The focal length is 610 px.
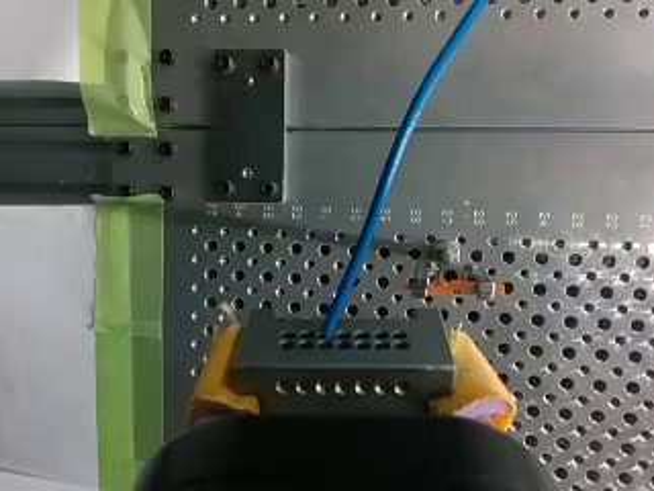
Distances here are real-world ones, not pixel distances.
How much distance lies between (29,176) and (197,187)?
0.430 feet

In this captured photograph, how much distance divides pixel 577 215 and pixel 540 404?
12.4cm

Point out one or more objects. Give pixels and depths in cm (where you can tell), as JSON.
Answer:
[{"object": "grey rectangular connector block", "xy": [344, 354]}, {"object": "silver perforated metal table", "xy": [616, 408], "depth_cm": 39.0}, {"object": "dark bolted plate", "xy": [248, 123], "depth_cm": 41.1}, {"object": "thin blue cable", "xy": [385, 185]}]

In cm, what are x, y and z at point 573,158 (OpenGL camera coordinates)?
(15.3, 5.4, -38.4)

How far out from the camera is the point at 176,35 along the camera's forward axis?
0.419m

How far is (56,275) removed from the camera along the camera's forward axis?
17.58 inches

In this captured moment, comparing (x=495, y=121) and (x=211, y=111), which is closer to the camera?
(x=495, y=121)

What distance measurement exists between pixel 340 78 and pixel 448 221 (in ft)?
0.383

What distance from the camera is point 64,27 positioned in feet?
1.401

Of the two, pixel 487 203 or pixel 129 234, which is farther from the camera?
pixel 129 234

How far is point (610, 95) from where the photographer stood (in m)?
0.377

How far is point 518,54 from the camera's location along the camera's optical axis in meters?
0.384

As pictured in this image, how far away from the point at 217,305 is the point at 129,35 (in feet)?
0.626

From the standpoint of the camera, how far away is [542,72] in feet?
1.256

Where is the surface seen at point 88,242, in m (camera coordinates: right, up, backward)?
(-0.169, 0.002, -0.440)

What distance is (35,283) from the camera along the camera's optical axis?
1.476 ft

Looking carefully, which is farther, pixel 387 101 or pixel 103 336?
pixel 103 336

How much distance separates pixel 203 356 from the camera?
0.433 meters
